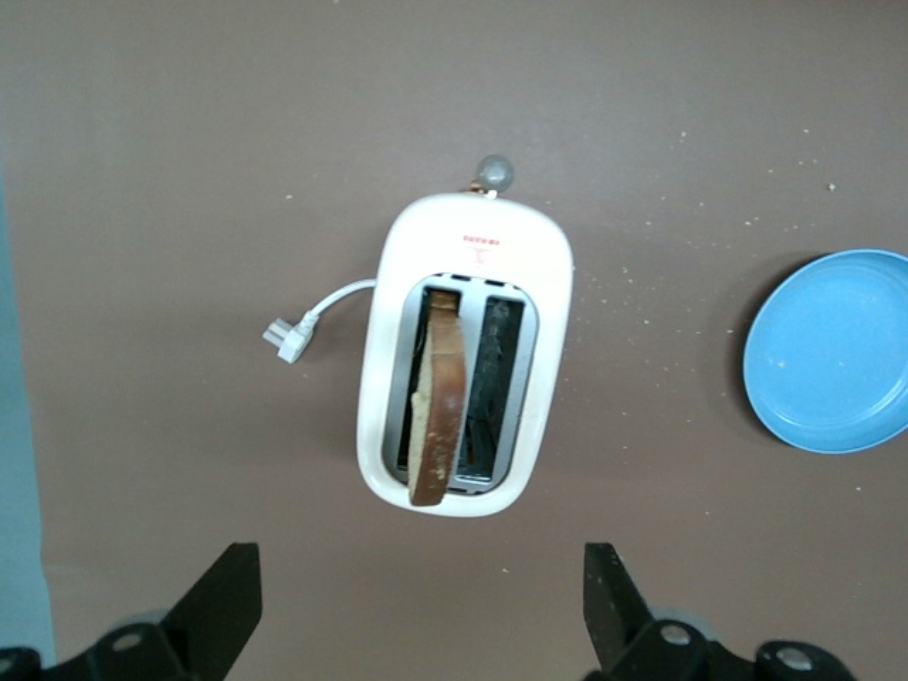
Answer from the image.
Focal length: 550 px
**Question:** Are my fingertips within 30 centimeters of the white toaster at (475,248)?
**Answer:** Yes

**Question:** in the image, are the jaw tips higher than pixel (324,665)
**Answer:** Yes

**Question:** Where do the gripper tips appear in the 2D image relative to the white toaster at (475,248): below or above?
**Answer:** Below

